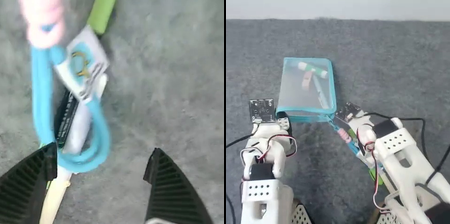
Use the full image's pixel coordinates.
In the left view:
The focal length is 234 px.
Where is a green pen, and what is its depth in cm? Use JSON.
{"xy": [104, 5], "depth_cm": 12.3}
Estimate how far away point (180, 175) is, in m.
0.103
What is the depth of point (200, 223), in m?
0.079
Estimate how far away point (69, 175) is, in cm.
16.2
